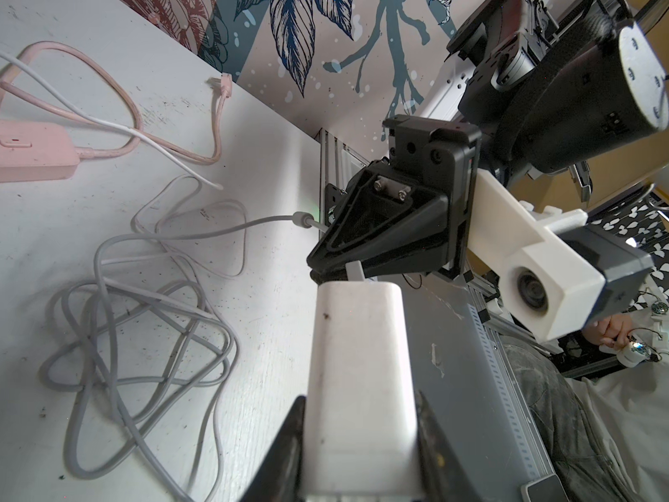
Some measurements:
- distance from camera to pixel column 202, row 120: 475 mm
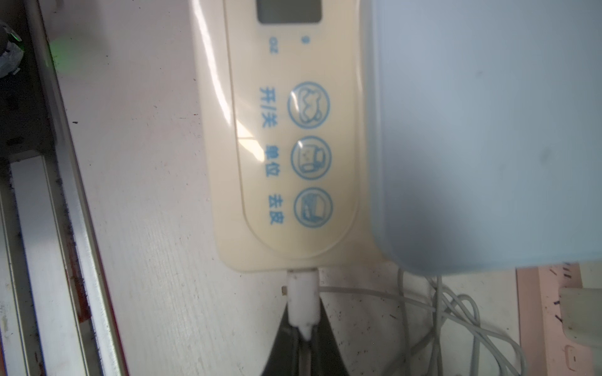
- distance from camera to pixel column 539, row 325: 209 mm
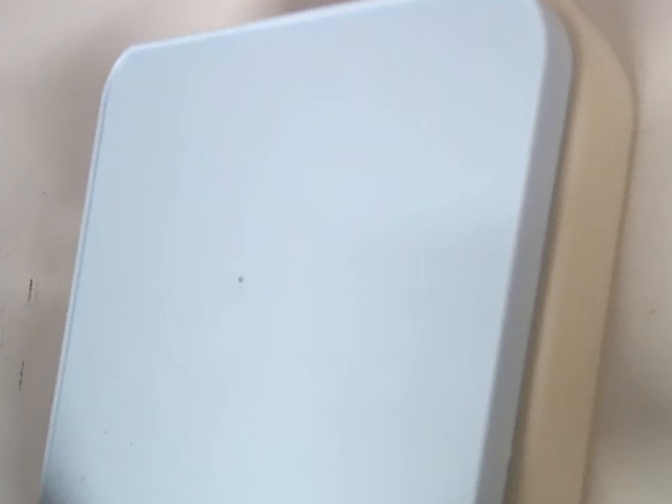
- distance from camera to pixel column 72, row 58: 285 mm
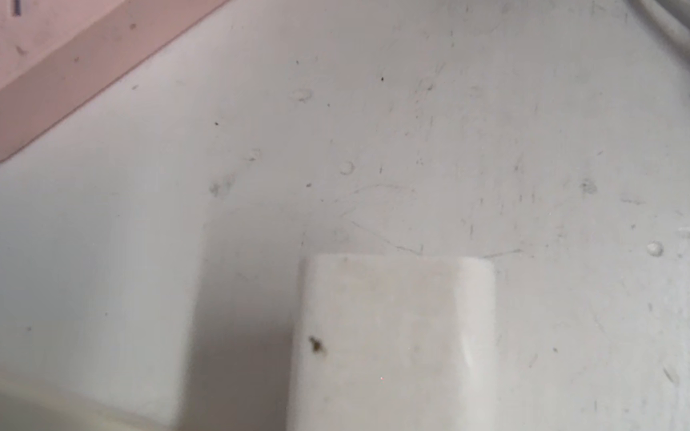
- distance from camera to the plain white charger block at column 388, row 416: 73 mm
